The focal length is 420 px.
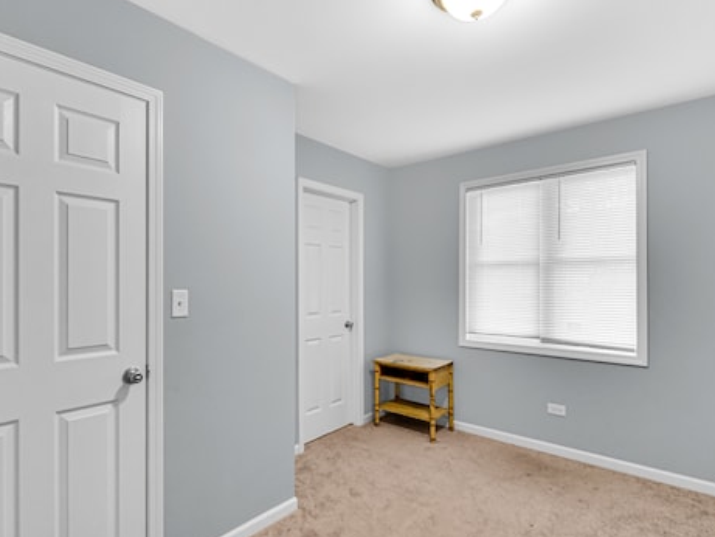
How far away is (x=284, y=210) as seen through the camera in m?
2.37

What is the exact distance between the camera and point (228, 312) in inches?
80.6

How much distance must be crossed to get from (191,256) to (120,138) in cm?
56

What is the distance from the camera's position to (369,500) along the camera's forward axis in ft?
8.26

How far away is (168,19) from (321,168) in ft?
5.78

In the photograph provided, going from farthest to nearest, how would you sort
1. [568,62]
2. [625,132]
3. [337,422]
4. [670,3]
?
[337,422]
[625,132]
[568,62]
[670,3]

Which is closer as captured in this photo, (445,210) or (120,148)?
(120,148)

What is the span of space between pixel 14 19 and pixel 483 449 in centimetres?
369

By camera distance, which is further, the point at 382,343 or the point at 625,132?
the point at 382,343

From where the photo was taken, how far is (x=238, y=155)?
6.91 ft

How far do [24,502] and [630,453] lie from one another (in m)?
3.46

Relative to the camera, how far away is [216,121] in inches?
79.1

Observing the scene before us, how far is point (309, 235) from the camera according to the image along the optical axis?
3.43m

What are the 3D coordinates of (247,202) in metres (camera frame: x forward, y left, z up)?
(2.15, 0.58, 0.34)

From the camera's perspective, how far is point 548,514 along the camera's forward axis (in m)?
2.46

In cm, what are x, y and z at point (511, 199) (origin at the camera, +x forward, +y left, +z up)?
(364, -123, 56)

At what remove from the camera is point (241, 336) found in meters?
2.11

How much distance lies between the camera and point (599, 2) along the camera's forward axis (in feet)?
6.13

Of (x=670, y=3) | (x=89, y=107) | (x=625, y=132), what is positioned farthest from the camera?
(x=625, y=132)

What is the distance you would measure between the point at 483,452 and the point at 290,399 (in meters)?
1.75

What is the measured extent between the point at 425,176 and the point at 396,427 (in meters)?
2.31

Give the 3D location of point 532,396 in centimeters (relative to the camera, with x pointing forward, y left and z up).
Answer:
(343, -134, -100)

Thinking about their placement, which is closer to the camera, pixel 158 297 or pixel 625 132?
pixel 158 297
